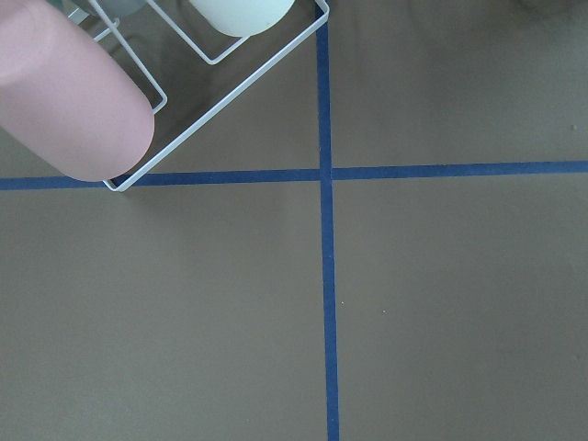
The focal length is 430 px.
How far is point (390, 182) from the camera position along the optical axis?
13.87 inches

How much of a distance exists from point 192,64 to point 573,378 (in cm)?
41.0

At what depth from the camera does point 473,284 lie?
35.4cm

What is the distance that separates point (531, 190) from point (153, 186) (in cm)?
31.1

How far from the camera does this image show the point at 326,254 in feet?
1.160

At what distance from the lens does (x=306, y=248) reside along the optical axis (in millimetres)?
354

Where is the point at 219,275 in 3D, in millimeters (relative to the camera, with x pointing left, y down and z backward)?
(62, 43, -354)

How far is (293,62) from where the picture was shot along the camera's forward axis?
0.350 meters

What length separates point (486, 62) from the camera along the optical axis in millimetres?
350

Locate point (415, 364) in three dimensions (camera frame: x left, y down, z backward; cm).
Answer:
(-10.1, 11.8, -35.6)

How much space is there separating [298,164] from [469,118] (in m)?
0.146

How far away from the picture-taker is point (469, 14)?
34.9 cm

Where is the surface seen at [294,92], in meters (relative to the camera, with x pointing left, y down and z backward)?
(0.000, -0.107, -0.351)

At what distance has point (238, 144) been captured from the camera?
35.2cm

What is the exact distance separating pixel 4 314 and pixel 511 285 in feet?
1.386

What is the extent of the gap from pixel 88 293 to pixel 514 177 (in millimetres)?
365

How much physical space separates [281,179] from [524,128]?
0.670 ft

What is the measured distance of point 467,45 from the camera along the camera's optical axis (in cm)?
35.0
